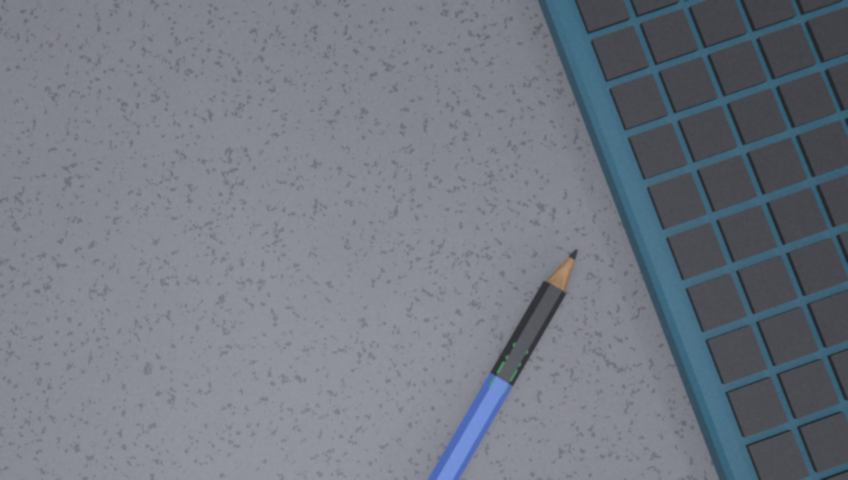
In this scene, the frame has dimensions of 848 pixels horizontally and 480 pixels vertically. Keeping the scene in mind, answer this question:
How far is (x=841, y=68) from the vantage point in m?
0.304

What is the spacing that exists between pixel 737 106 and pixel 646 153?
0.122ft

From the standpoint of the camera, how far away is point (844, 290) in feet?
0.978

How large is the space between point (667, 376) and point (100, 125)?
9.06 inches

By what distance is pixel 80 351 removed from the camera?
0.310m

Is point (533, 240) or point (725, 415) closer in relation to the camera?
point (725, 415)

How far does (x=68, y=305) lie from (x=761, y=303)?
248 millimetres

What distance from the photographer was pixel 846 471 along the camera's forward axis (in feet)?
0.949

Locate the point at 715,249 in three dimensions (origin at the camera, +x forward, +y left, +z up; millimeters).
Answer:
(297, -102, -3)

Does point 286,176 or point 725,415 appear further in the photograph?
point 286,176

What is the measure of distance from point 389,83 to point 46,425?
17.7 centimetres

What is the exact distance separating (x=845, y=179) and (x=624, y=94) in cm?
8.3

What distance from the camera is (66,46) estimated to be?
0.324 metres

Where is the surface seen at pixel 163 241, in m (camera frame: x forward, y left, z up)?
(0.315, 0.097, -0.001)

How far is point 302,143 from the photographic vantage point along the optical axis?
319mm

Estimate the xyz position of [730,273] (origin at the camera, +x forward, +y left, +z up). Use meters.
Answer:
(0.296, -0.107, -0.012)

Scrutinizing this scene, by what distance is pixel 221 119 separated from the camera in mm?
320

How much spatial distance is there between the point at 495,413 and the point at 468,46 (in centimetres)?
13.7

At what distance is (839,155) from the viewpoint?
301 millimetres

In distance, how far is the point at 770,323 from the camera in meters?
0.294
